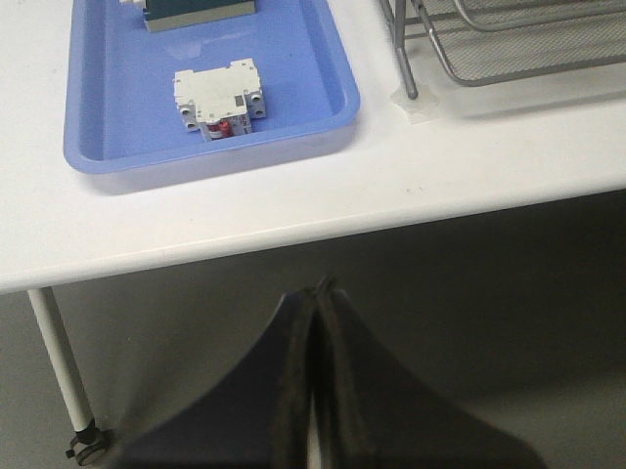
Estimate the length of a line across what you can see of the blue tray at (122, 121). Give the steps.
True size ~ 26.5 cm
Opposite edges: (67, 86), (355, 86)
Size in the image = 355 - 67 = 288 px
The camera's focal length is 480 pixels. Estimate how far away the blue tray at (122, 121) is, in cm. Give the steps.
Distance = focal length * true size / size in the image = 480 * 26.5 / 288 = 44.2 cm
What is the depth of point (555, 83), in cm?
46.1
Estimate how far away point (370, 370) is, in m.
0.080
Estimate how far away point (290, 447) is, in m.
0.064
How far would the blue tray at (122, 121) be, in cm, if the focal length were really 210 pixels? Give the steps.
Distance = focal length * true size / size in the image = 210 * 26.5 / 288 = 19.3 cm
